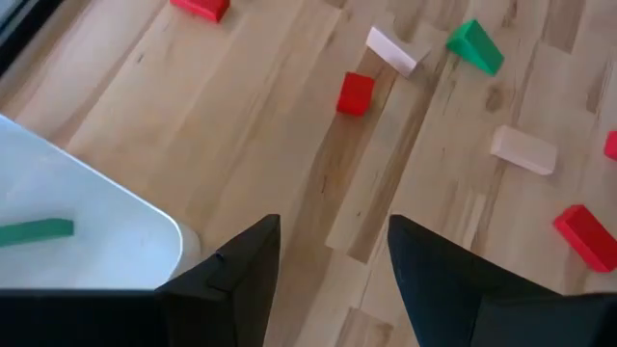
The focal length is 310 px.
The side of the gripper that the green bar seen at (36, 230) is on is the left.
The gripper's remaining advance to be level with the green bar seen at (36, 230) is 13.2 cm.
The TCP, moving up or down in the tool frame to center on the green bar seen at (36, 230), needs to go 7.7 cm down.
